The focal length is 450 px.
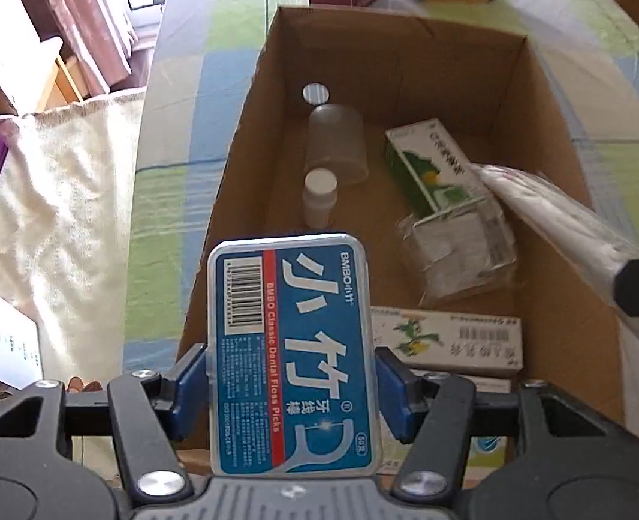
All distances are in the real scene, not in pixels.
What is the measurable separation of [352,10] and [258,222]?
183mm

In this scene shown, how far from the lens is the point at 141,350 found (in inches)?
12.25

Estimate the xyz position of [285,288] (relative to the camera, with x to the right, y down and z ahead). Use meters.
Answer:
(-0.011, 0.009, 0.143)

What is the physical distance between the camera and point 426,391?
109 millimetres

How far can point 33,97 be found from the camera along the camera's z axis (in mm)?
928

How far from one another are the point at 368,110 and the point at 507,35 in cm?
15.0

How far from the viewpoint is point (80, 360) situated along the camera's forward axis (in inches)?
22.39

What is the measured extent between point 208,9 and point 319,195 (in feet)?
1.24

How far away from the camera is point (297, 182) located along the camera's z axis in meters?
0.38

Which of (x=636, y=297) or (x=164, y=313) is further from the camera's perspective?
(x=164, y=313)

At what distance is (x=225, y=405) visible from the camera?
0.428 feet

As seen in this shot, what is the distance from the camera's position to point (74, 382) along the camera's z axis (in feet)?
1.81

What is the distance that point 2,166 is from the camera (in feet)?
2.45

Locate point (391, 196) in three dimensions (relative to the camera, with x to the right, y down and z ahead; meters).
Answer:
(0.061, -0.054, 0.375)

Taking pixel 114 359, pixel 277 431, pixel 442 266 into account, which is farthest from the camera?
pixel 114 359

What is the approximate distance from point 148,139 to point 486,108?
32.8 centimetres

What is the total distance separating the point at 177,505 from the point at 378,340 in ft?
0.79

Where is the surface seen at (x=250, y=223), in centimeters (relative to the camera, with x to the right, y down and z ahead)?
(-4.8, -2.5, 30.6)

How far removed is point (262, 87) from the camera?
28.7cm

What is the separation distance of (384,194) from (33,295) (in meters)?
0.58

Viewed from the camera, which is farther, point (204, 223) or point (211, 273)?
point (204, 223)

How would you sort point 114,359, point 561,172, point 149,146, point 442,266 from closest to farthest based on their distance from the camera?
1. point 561,172
2. point 442,266
3. point 149,146
4. point 114,359

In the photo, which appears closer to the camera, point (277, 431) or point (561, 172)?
point (277, 431)
